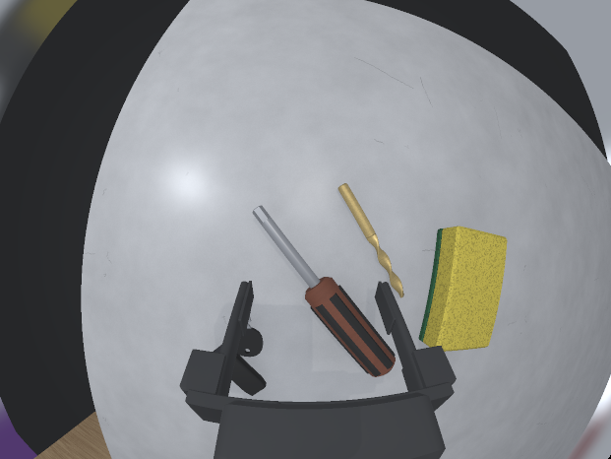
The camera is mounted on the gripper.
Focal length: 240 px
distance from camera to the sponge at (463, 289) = 13 centimeters
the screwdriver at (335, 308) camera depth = 13 centimeters
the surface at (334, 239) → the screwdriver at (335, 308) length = 5 centimeters
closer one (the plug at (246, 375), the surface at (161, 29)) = the plug at (246, 375)
